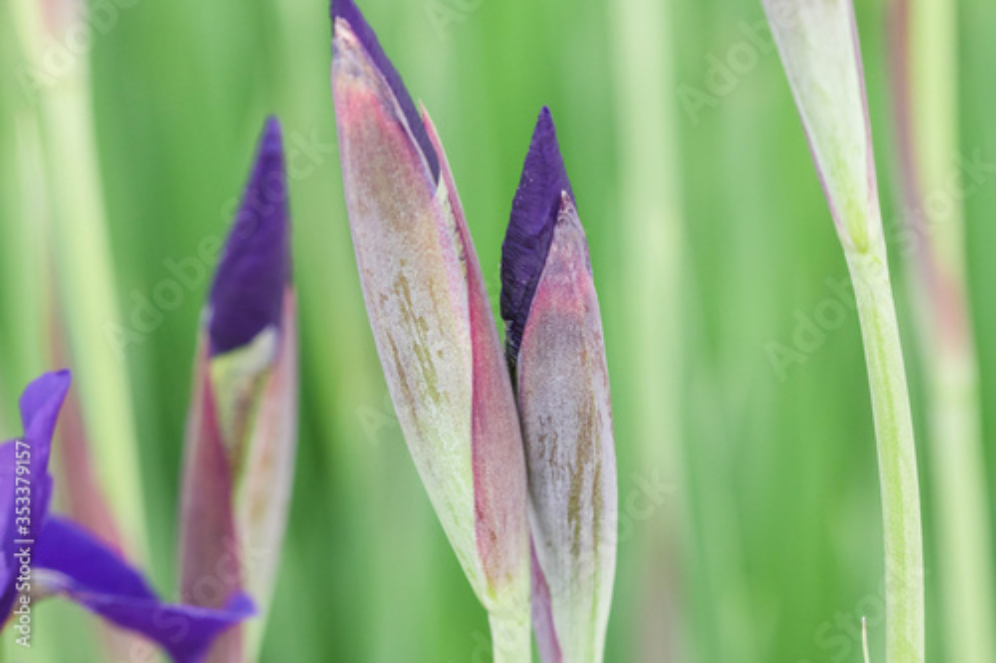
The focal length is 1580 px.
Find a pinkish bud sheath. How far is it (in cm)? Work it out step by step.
Location: (242, 411)
Opposite edges: (222, 658), (273, 120)
Span in the image = sqrt((273 - 222)^2 + (658 - 120)^2) = 540 px
Real span: about 6.9 cm
Depth = focal length * real span / span in the image = 1580 * 6.9 / 540 = 20.2 cm
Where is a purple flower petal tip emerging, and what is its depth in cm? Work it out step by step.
Location: (530, 227)
Opposite edges: (508, 361), (548, 108)
Span in the image = sqrt((548 - 508)^2 + (361 - 108)^2) = 256 px
Real span: about 3.3 cm
Depth = focal length * real span / span in the image = 1580 * 3.3 / 256 = 20.4 cm
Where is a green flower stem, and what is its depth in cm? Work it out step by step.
Location: (891, 456)
Opposite edges: (875, 245), (911, 660)
Span in the image = sqrt((911 - 875)^2 + (660 - 245)^2) = 417 px
Real span: about 5.2 cm
Depth = focal length * real span / span in the image = 1580 * 5.2 / 417 = 19.7 cm
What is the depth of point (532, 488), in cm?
21.5
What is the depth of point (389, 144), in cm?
19.4
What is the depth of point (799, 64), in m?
0.20
